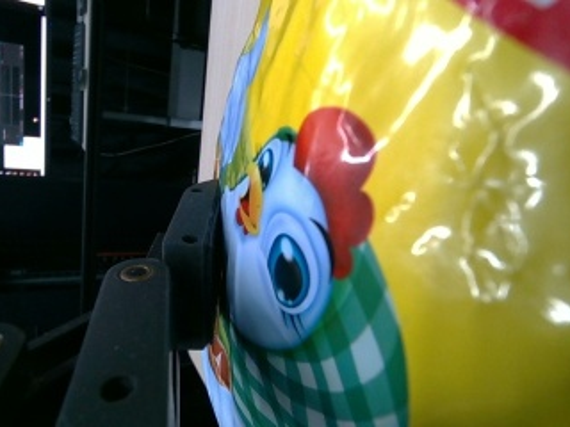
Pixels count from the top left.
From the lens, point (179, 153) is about 1925 mm away.
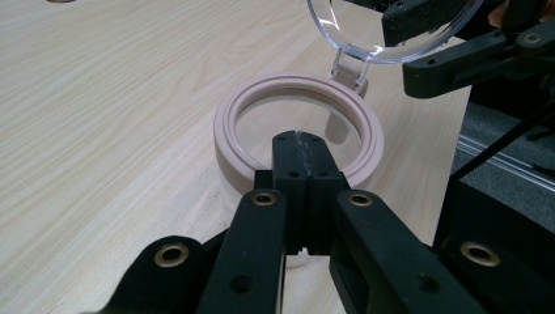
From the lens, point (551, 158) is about 1156 mm away.
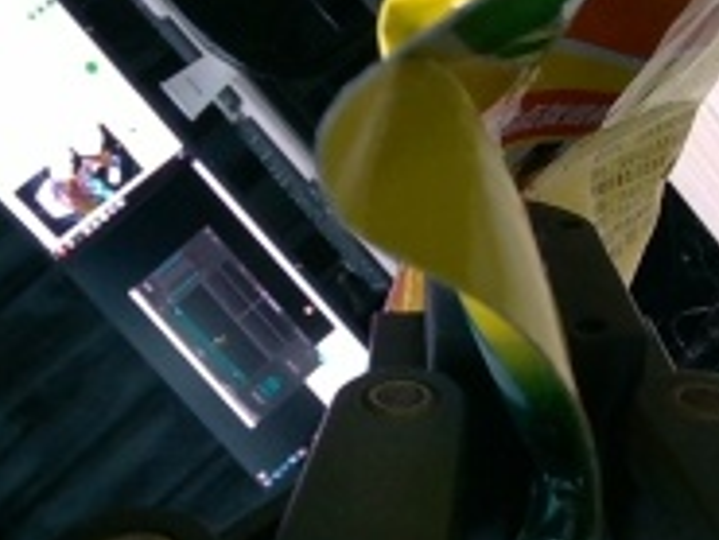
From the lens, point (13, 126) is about 1754 mm away.
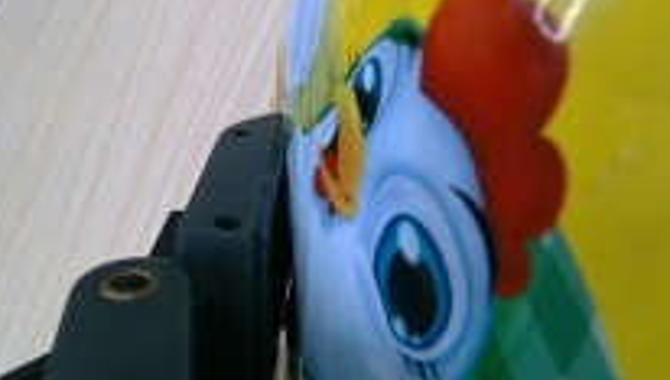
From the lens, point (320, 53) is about 90 mm away.
